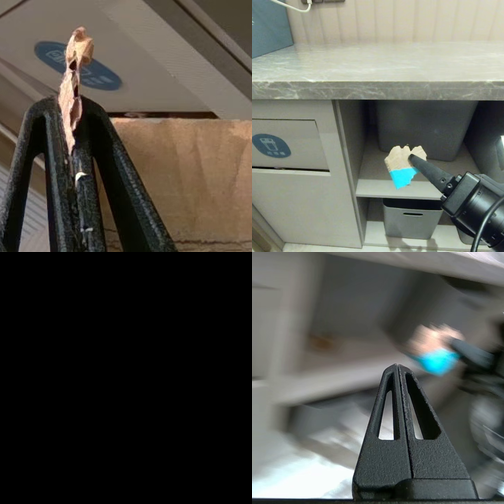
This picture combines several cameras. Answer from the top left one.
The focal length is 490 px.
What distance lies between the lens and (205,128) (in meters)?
0.152

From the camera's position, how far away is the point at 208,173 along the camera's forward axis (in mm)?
150

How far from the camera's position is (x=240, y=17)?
0.353 meters

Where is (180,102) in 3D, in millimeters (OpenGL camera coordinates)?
(47, 22, -475)

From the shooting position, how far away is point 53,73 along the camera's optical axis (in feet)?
1.901

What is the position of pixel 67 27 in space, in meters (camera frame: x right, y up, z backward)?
(-0.052, 0.085, -0.426)

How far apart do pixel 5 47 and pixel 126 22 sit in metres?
0.258

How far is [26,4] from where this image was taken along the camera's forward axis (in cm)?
42.6

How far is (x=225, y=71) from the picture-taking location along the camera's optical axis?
0.357 m

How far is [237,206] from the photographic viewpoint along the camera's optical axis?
0.491 feet

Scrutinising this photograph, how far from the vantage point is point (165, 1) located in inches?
12.94

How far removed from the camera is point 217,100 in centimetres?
39.4

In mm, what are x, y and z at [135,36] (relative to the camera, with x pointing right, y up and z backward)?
(5, 65, -368)

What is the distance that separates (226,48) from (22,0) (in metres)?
0.178
